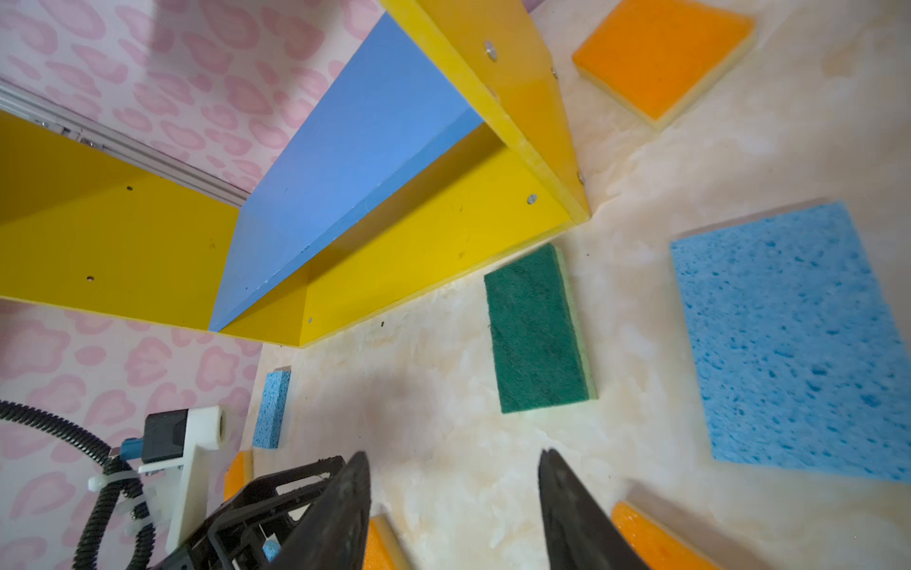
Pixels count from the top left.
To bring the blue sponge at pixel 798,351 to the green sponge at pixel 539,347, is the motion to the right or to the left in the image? left
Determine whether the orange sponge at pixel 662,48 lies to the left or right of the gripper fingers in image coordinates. right
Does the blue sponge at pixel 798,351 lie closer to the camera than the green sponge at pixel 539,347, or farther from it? closer
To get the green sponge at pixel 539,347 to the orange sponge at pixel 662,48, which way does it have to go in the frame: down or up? up
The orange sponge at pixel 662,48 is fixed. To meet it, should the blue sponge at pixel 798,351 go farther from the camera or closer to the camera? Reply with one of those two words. farther
